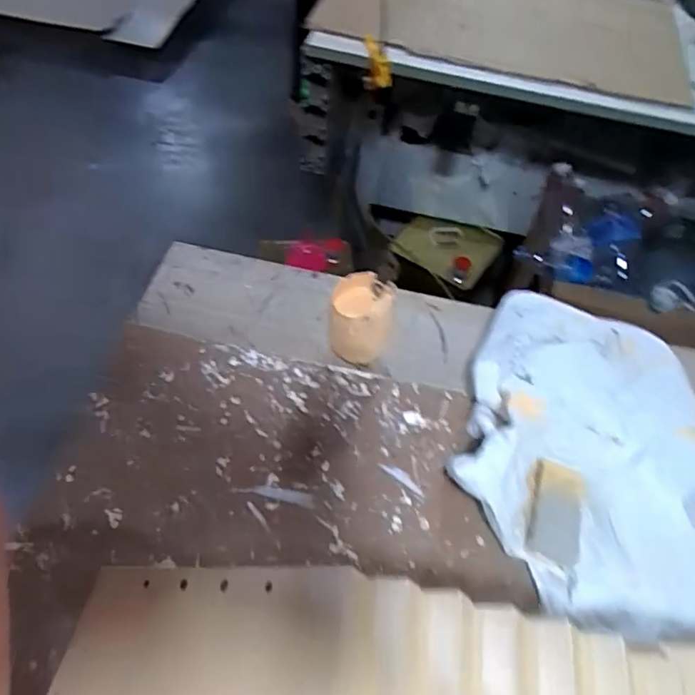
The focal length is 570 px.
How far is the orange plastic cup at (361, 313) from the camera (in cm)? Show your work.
Edges: (363, 271), (363, 366)
Real span ≈ 8.2 cm
Apparent span = 366 - 271 = 95 px
Depth = focal length * real span / apparent span = 570 * 8.2 / 95 = 49.2 cm
